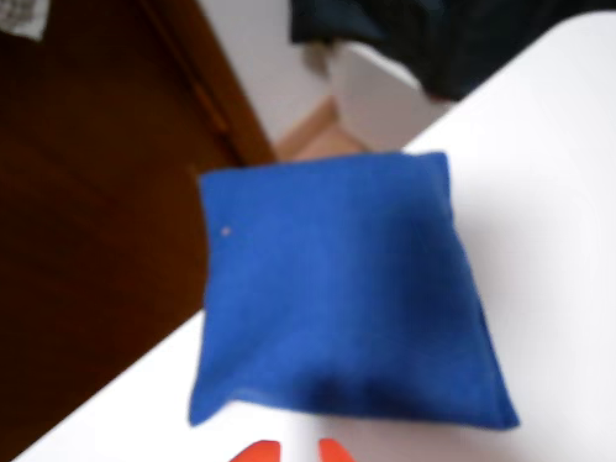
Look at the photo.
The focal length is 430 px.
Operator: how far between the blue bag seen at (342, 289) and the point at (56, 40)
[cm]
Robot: Approx. 44.7 cm.
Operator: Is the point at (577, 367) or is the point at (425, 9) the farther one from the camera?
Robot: The point at (425, 9).
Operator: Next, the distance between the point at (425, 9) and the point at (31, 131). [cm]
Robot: Approx. 41.3 cm.
